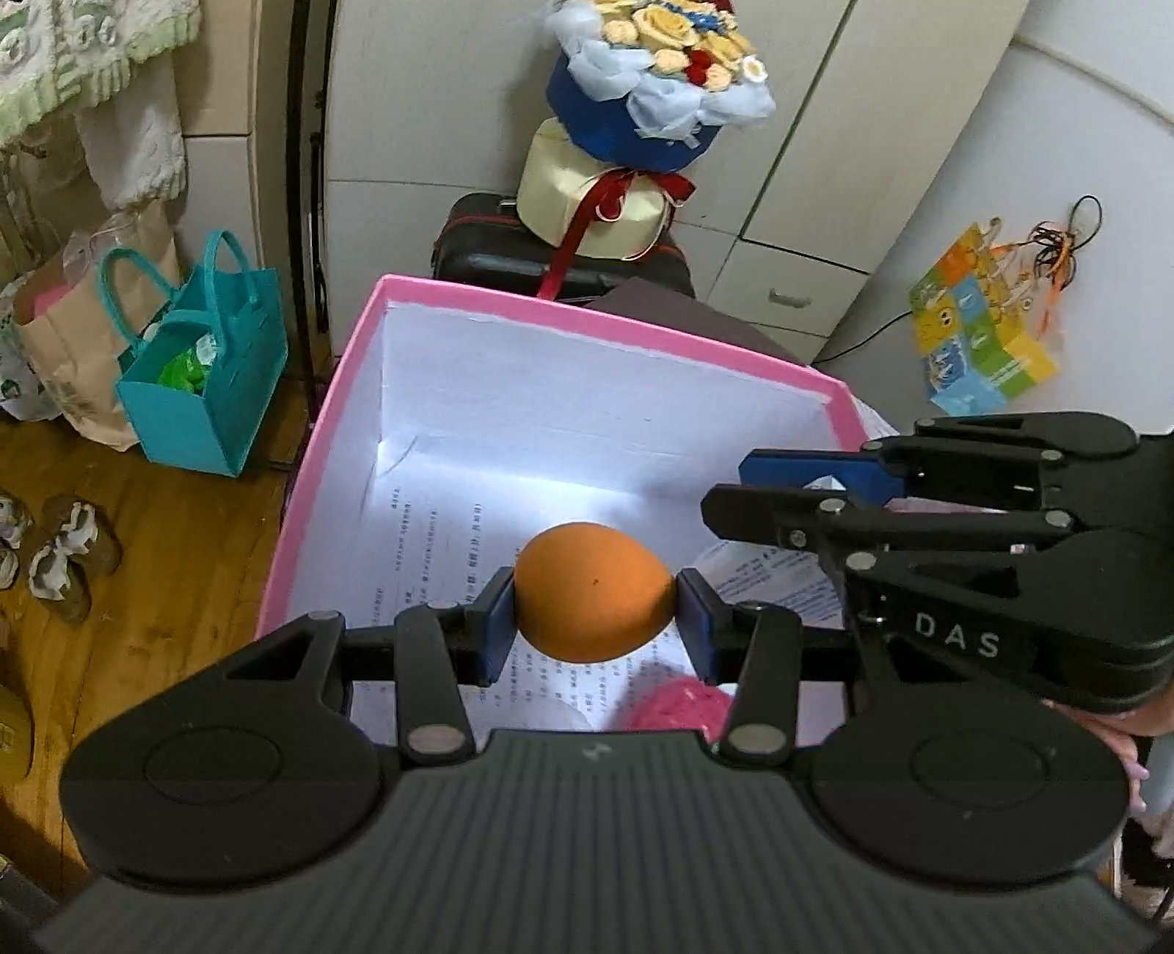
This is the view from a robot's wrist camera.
Side to side, the width of the orange ball is about 0.041 metres.
The camera is separated from the orange ball by 0.129 metres.
